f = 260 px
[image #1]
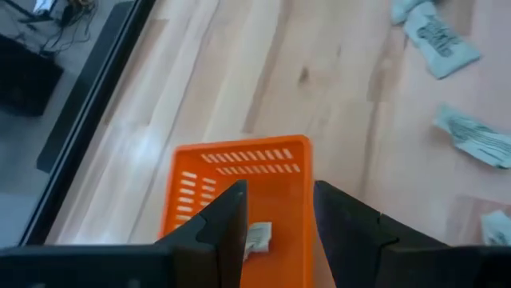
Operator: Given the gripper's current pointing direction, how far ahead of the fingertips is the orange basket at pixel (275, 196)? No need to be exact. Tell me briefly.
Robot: Estimated 4in.
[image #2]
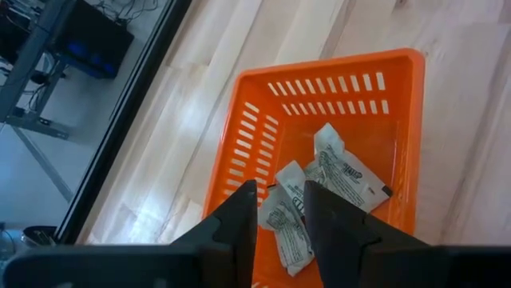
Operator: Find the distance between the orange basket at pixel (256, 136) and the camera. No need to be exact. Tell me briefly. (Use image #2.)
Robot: Roughly 7in from the viewpoint.
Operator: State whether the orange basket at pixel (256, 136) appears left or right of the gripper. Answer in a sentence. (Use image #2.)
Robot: Pretty sure it's left.
